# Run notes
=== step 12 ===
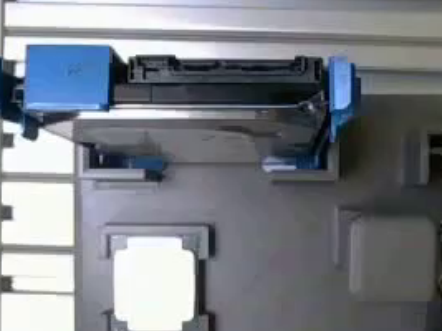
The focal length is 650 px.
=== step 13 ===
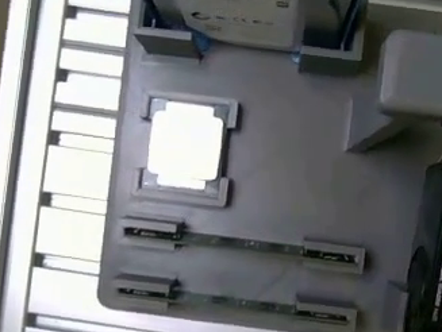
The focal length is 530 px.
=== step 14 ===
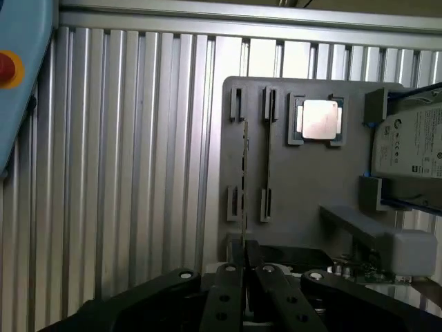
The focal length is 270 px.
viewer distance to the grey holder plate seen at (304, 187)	12.3 in.
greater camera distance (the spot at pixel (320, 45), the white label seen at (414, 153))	The spot at pixel (320, 45).
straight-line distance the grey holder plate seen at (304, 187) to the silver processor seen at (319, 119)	3.0 in.
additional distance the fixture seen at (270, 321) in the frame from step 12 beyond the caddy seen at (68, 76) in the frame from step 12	5.5 in.
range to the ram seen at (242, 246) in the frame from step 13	12.8 in.
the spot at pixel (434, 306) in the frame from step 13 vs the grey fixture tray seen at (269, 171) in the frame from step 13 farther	The grey fixture tray seen at (269, 171) in the frame from step 13.
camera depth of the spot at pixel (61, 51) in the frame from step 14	12.2 in.
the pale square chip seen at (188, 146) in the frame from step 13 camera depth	12.6 in.
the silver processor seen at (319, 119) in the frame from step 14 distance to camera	11.6 in.
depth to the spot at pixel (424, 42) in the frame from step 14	12.3 in.
